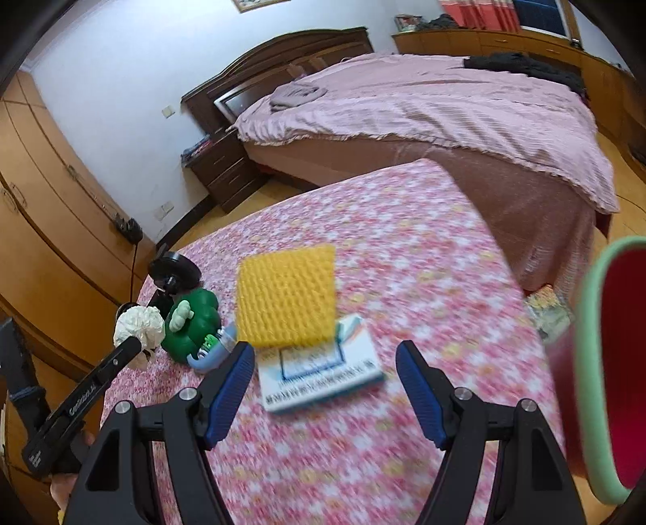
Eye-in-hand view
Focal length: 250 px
How much farther off is point <320, 158> than point <265, 456> (centimetres)? Return JSON. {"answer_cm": 81.0}
Tell me if point <334, 345> is nearer to the camera than 20 centimetres. Return JSON. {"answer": true}
Of the two, point <336, 98> and point <393, 399>, which one is farther back? Return JSON. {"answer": "point <336, 98>"}
